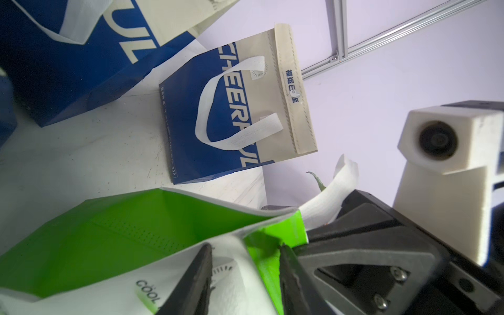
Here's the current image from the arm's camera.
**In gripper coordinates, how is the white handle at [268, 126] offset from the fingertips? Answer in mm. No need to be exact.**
right 30 mm, up 7 mm, forward 184 mm

